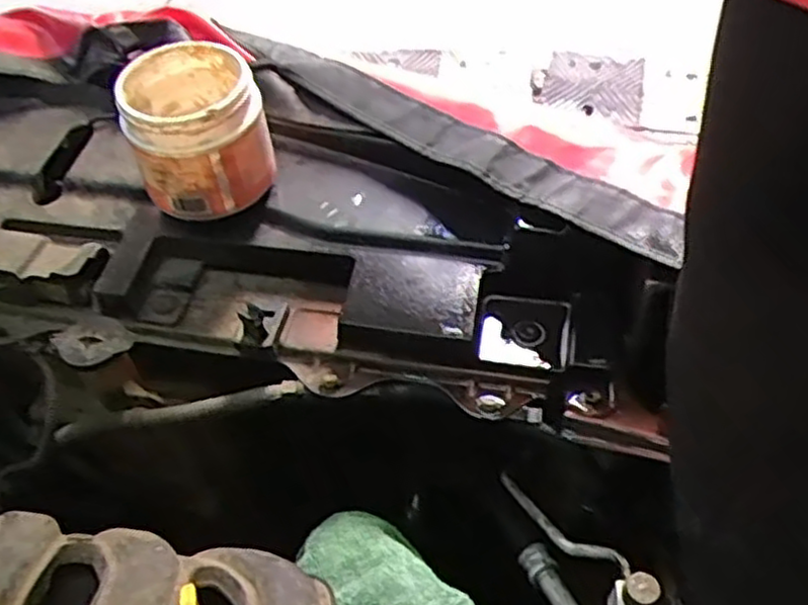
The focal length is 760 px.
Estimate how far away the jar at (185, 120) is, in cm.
55.9
